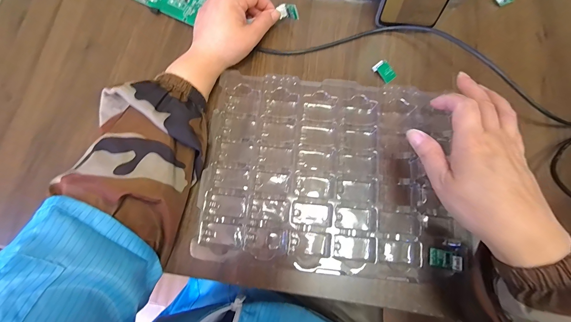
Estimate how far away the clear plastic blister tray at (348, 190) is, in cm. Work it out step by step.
Edge pixels: (190, 243), (470, 243)
True size ~ 31.0 cm
Size in pixels = 470 - 190 = 280 px
Focal length ~ 270 px
Distance = focal length * true size / size in pixels = 270 * 31.0 / 280 = 29.9 cm
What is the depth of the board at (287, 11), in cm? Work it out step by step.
Edge pixels: (276, 9), (297, 9)
True size ~ 2.6 cm
Size in pixels = 297 - 276 = 21 px
Distance = focal length * true size / size in pixels = 270 * 2.6 / 21 = 33.4 cm
